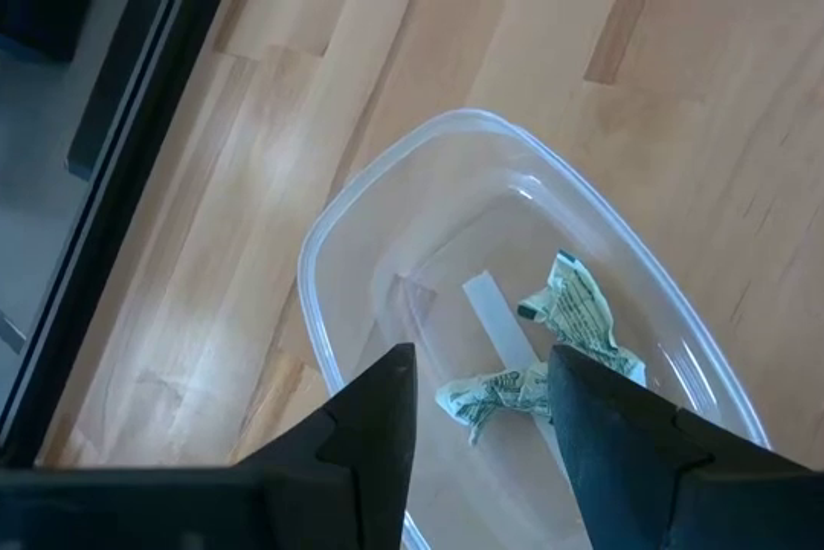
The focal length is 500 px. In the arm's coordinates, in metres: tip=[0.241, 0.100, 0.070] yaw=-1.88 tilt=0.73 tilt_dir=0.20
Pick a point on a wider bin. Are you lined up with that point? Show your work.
Wider bin: pixel (467, 205)
Where the gripper would land, going straight down: (539, 381)
Error right in the picture ≈ -0.026 m
Error up in the picture ≈ 0.068 m
Picture right, in the arm's axes = (cos(yaw), sin(yaw)) = (cos(-1.88), sin(-1.88)) = (-0.304, -0.953)
Picture up, in the arm's axes = (-sin(yaw), cos(yaw)) = (0.953, -0.304)
Move = error right × picture right + error up × picture up = -0.026 × (-0.304, -0.953) + 0.068 × (0.953, -0.304) = (0.073, 0.004) m
Goal = tip + move = (0.241, 0.100) + (0.073, 0.004) = (0.314, 0.104) m
Distance to move = √(0.073² + 0.004²) = 0.073 m
Lined up (within 0.02 m)? 0.073 ≥ 0.02, so no
